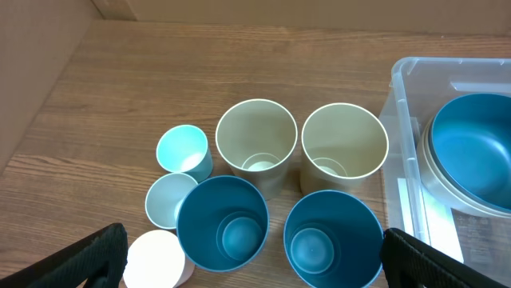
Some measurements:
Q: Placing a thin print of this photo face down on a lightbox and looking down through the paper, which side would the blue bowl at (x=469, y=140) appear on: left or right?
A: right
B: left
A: B
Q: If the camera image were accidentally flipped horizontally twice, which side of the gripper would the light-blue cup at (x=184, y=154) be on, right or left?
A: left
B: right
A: A
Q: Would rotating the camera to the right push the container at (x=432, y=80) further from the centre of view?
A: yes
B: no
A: B
